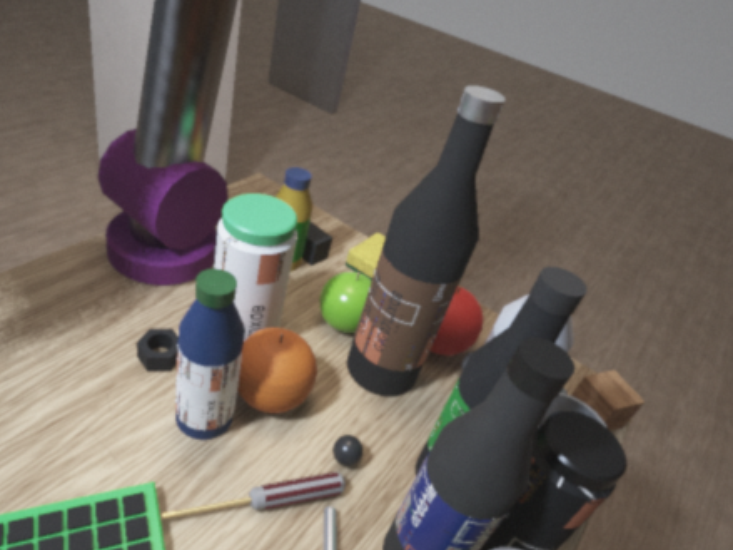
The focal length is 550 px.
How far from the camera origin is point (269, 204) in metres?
0.516

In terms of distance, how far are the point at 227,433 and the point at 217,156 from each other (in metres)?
1.507

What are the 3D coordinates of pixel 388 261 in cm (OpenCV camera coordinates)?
(1.8, -1.2, 48.6)

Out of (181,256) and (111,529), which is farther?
(181,256)

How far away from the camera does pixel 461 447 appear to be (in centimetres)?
34.2

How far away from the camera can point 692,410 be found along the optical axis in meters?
1.774

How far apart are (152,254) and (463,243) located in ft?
1.124

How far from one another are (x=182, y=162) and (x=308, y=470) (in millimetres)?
326

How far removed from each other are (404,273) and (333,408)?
0.158 metres

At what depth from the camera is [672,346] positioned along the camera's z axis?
2.010 meters

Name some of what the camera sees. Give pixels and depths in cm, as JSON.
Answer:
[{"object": "jar", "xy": [257, 256], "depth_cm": 48.7}, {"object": "ball", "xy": [348, 450], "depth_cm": 47.4}, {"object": "nut", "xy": [154, 343], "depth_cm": 53.1}, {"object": "bottle", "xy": [209, 358], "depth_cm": 40.9}]

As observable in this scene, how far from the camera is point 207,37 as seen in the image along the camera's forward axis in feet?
1.631

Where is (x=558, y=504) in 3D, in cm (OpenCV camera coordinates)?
(12.7, 15.3, 38.7)

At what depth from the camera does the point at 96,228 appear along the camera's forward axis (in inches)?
69.23

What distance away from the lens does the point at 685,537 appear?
1.402 meters

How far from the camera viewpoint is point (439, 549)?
14.92 inches
